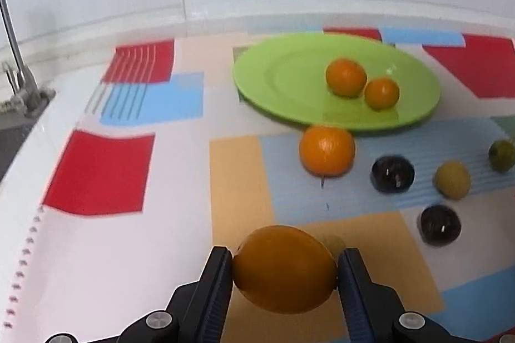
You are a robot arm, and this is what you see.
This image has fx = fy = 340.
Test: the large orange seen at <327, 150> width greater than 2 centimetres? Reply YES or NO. YES
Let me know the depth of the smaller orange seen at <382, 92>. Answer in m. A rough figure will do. The camera is 0.29 metres from the smaller orange seen at <382, 92>.
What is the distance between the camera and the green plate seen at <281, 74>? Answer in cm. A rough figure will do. Approximately 36 centimetres.
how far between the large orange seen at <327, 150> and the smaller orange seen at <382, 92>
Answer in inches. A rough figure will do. The distance is about 4 inches.
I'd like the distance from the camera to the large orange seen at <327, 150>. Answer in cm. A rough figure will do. The camera is 23 centimetres from the large orange seen at <327, 150>.
